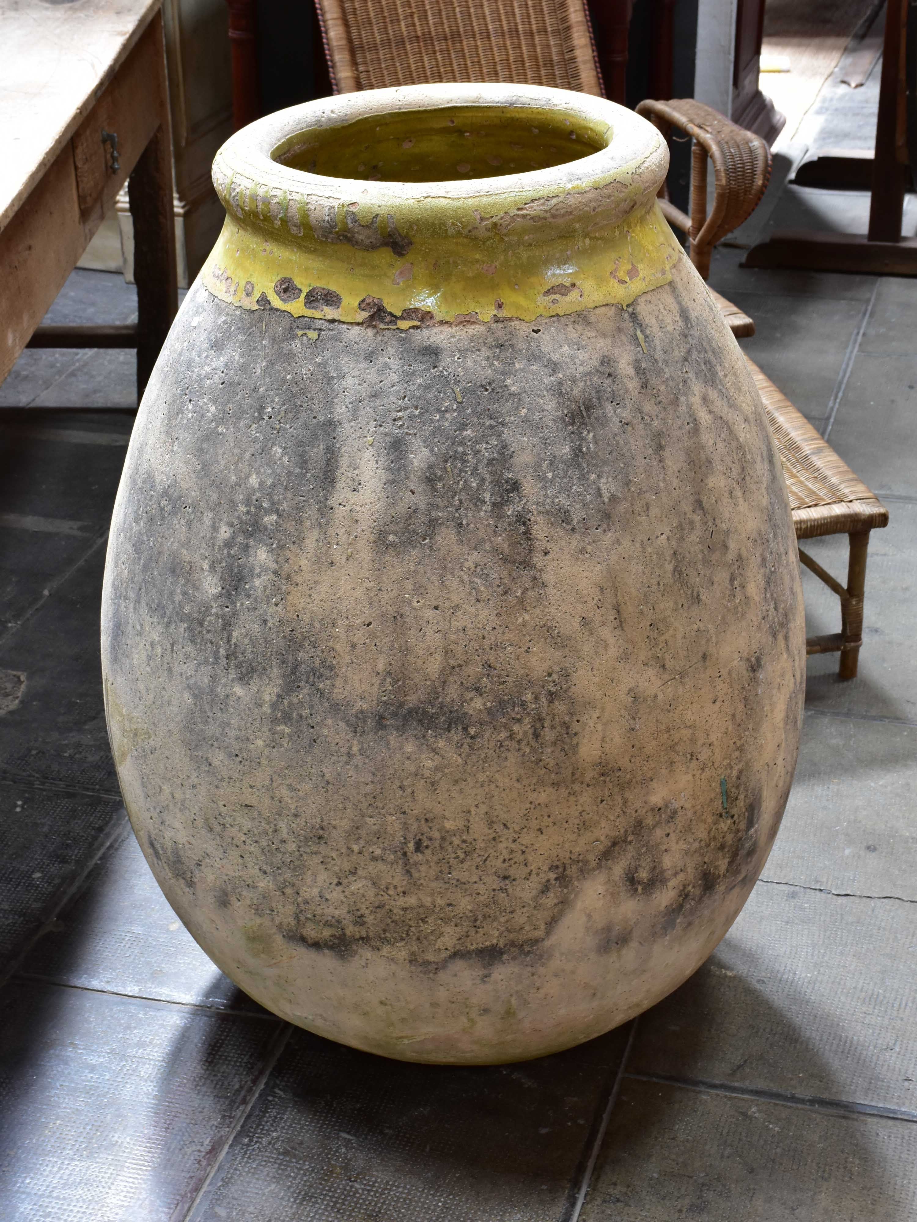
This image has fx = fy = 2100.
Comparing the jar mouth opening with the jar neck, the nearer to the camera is the jar neck.
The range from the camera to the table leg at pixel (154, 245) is 3.05 m.
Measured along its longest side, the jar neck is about 0.34 m.
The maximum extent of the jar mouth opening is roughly 0.31 m.
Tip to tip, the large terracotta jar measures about 0.79 m.
